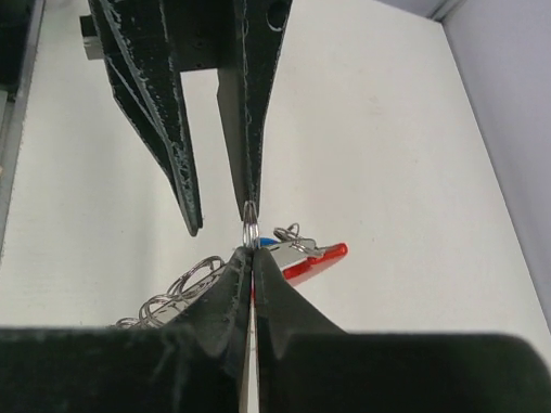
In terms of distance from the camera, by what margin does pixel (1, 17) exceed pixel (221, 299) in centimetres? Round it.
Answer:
33 cm
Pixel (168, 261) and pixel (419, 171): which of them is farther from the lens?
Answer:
Pixel (419, 171)
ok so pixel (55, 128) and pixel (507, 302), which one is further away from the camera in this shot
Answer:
Pixel (507, 302)
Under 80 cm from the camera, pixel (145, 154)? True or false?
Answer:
True
